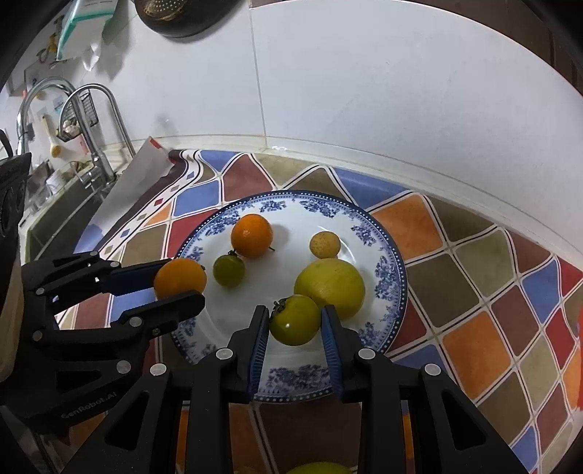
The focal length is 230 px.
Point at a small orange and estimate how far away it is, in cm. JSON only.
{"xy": [251, 234], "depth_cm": 19.3}
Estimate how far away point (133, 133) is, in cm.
39.7
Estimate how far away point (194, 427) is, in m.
0.042
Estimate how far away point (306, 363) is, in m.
0.143
